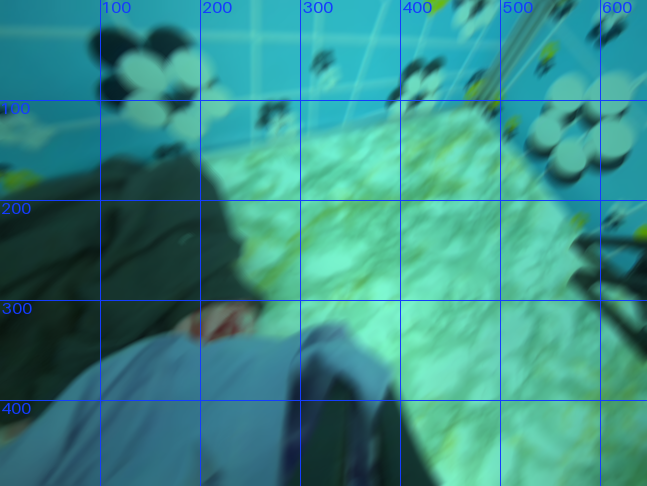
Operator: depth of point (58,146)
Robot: 44.4cm
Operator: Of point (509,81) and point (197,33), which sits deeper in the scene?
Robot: Point (509,81)
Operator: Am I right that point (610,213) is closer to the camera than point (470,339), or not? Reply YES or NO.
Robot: NO
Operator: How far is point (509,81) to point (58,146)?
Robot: 91.9cm
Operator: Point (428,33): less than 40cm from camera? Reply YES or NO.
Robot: NO
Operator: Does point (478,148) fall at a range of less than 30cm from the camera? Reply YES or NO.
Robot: NO
